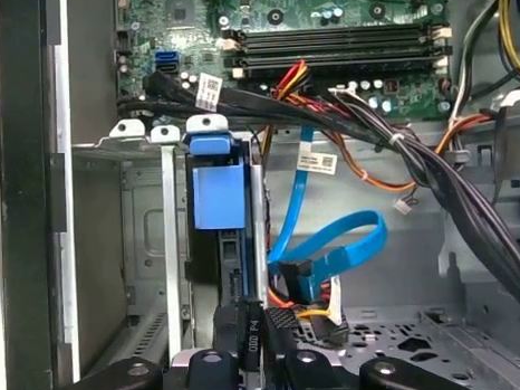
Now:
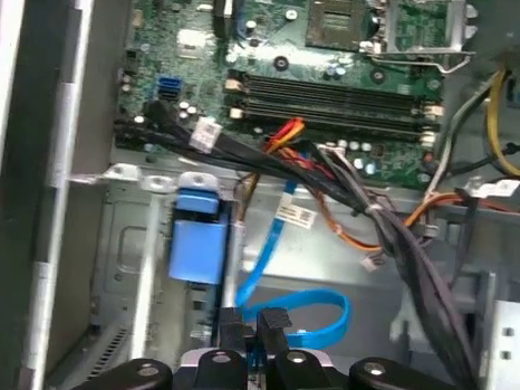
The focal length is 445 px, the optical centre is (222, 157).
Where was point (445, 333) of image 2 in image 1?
[497, 249]
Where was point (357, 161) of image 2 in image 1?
[371, 100]
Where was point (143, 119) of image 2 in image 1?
[146, 96]
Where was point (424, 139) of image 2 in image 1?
[438, 63]
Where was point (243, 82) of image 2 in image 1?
[240, 40]
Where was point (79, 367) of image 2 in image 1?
[118, 354]
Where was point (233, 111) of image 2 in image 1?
[235, 71]
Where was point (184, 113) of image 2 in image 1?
[186, 83]
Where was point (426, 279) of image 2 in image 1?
[466, 199]
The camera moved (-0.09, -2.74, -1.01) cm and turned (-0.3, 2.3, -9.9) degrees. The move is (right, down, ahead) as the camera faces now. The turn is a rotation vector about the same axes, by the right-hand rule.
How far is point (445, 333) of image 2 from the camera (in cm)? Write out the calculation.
Match in image 1: (497, 249)
Lens distortion: small
With the camera's turn undone = (497, 249) rotated by (0.3, -2.3, 9.9) degrees = (454, 288)
Shift in y = 288 - 333 = -45 px
Pixels from centre = 288 - 157 = 131 px
Depth = (focal length × move down - pixels from centre × move ahead) / shift = (445 × (-2.74) - 131 × (-1.01)) / (-45) = (-1219.3 - (-132.31)) / (-45) = -1086.99 / (-45) = 24.2 cm
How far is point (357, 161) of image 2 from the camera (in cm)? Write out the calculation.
Match in image 1: (371, 100)
Lens distortion: small
With the camera's turn undone = (371, 100) rotated by (0.3, -2.3, 9.9) degrees = (359, 123)
Shift in y = 123 - 161 = -38 px
Pixels from centre = 123 - 157 = -34 px
Depth = (focal length × move down - pixels from centre × move ahead) / shift = (445 × (-2.74) - (-34) × (-1.01)) / (-38) = (-1219.3 - 34.34) / (-38) = -1253.64 / (-38) = 33.0 cm
